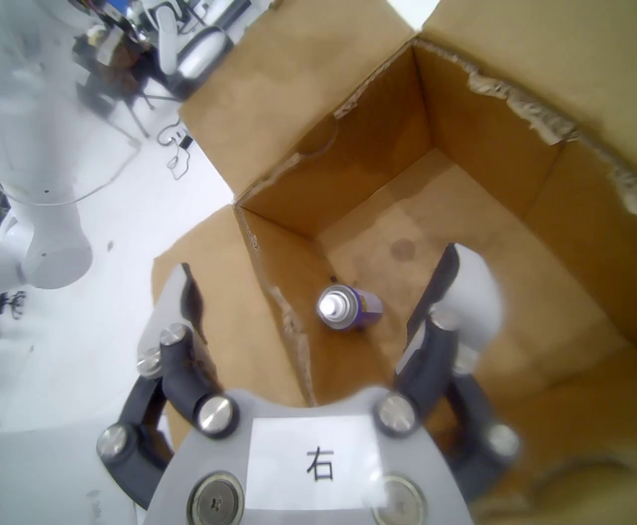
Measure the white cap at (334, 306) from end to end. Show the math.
True size ≈ 2.6 cm
Edges: (318, 306), (346, 306)
Size in the image = 346 − 318 = 28 px
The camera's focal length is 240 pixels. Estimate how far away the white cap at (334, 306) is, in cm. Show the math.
Depth = focal length × true size ÷ size in the image = 240 × 2.6 ÷ 28 = 22.3 cm
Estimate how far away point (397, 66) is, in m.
0.203
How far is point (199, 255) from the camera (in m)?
0.256
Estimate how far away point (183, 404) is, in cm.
6.7
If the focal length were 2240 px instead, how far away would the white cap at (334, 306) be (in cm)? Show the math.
Depth = focal length × true size ÷ size in the image = 2240 × 2.6 ÷ 28 = 208.0 cm
